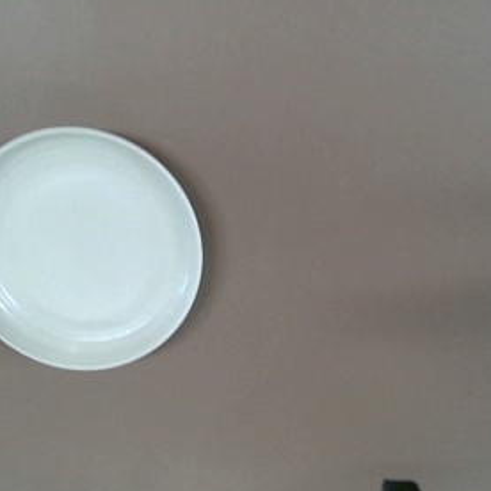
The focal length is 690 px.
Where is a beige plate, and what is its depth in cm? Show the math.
Position in the image: (77, 248)
Edge pixels: (78, 127), (78, 370)
Span in pixels = 370 - 127 = 243 px
Actual span ≈ 20.3 cm
Depth = focal length × actual span / span in pixels = 690 × 20.3 / 243 = 57.6 cm
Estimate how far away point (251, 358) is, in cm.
59.0
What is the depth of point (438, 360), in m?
0.584
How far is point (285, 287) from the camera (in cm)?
57.2
